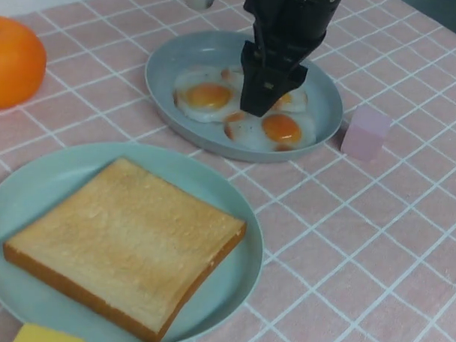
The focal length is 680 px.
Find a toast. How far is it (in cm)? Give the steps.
Location: (125, 247)
Opposite edges: (61, 202), (199, 284)
Size in the image = sqrt((199 - 61)^2 + (284 - 202)^2) = 161 px
Physical size ≈ 11.5 cm
Depth = focal length * physical size / size in the image = 680 * 11.5 / 161 = 48.6 cm
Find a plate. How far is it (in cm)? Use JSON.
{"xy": [49, 178], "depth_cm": 52.5}
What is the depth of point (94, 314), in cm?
45.0
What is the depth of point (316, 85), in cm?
70.2
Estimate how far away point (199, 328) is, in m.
0.47
